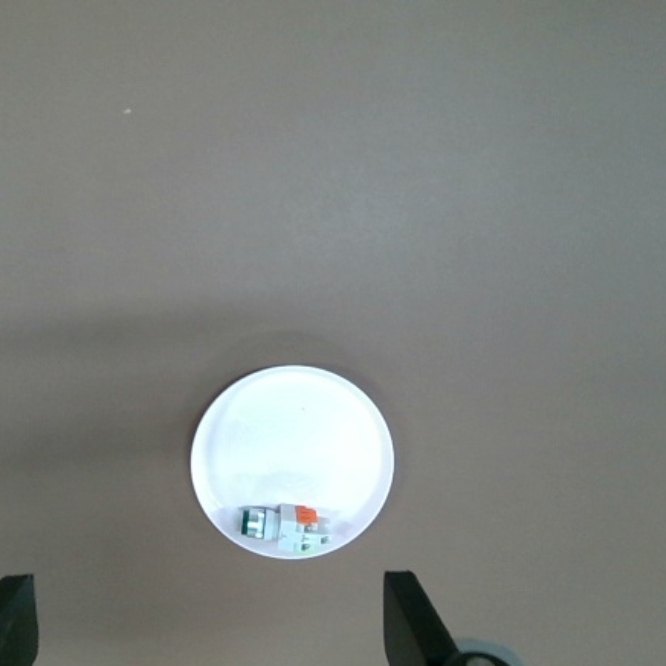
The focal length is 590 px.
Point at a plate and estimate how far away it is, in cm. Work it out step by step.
Location: (292, 436)
Edges: (191, 462), (393, 462)
Apparent size = 393 - 191 = 202 px
Real size ≈ 18.6 cm
Distance = focal length * real size / apparent size = 590 * 18.6 / 202 = 54.3 cm
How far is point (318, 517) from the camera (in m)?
0.555
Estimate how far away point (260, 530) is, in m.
0.540
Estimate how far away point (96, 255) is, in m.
0.525
